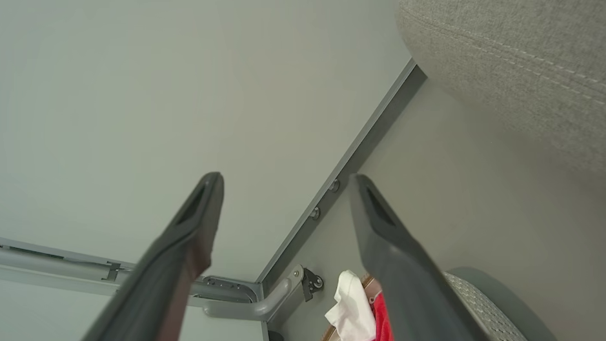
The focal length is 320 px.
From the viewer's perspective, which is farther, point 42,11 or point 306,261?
point 306,261

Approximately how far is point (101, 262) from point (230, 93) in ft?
1.89

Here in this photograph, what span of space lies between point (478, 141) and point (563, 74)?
0.43 metres

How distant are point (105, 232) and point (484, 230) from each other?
0.80 meters

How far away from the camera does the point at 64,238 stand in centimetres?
71.6

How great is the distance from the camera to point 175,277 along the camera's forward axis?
73mm

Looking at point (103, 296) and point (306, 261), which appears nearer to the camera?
point (103, 296)

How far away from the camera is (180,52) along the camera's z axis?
551mm

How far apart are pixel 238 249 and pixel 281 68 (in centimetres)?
51.5

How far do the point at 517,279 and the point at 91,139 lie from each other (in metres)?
0.76

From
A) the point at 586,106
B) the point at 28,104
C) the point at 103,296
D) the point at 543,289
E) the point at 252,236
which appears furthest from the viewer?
the point at 252,236

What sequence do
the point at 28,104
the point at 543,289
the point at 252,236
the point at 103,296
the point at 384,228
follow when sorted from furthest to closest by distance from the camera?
1. the point at 252,236
2. the point at 103,296
3. the point at 28,104
4. the point at 543,289
5. the point at 384,228

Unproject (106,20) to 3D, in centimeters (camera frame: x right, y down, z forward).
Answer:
(-33.0, -25.1, 48.8)

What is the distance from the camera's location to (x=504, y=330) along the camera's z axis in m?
0.37

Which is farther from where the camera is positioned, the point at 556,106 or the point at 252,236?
the point at 252,236

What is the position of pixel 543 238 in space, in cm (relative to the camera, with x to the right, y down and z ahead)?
(32.3, 9.1, 45.0)

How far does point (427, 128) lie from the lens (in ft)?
2.24

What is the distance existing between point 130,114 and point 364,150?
55.6 centimetres

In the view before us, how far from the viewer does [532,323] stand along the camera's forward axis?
16.94 inches

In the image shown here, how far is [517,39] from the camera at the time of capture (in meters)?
0.20

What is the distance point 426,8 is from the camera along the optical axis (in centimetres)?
28.1

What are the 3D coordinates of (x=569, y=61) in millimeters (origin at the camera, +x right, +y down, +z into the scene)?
(140, -58, 171)

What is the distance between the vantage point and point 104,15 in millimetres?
483
